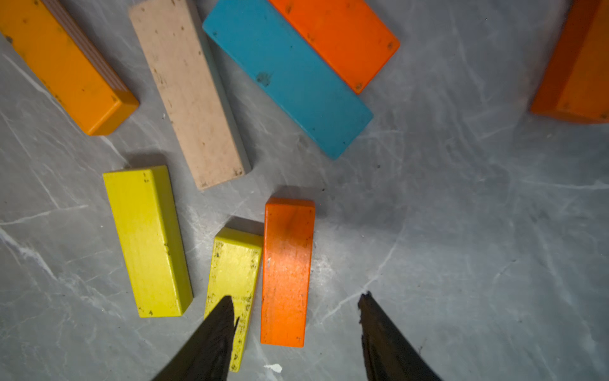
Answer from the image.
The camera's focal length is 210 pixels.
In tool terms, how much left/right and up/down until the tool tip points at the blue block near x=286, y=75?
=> Lining up the fingers on the blue block near x=286, y=75 means moving them 7 millimetres to the left and 86 millimetres up.
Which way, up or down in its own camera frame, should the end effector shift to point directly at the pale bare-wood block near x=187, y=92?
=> In my own camera frame, to point at the pale bare-wood block near x=187, y=92 I have to go up.
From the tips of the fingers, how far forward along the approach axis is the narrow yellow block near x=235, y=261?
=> To be level with the narrow yellow block near x=235, y=261, the gripper must still advance 34 millimetres.
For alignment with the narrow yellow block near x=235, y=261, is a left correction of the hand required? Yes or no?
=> Yes
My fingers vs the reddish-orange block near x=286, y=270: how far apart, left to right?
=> The TCP must translate sideways to align with the reddish-orange block near x=286, y=270, by 8 millimetres to the left.
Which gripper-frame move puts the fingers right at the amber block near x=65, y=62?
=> In the tool frame, the amber block near x=65, y=62 is offset from the fingertips by 123 millimetres to the left, 92 millimetres up and 64 millimetres forward.
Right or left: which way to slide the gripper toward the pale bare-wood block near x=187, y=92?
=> To center on the pale bare-wood block near x=187, y=92, the arm must translate left.
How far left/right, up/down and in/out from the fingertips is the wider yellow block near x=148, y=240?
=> Expressed in the hand's own frame, the displacement to the wider yellow block near x=148, y=240 is 91 millimetres to the left, 3 millimetres up and 38 millimetres forward.
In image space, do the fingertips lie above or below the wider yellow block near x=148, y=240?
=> The fingertips appear below the wider yellow block near x=148, y=240 in the shot.
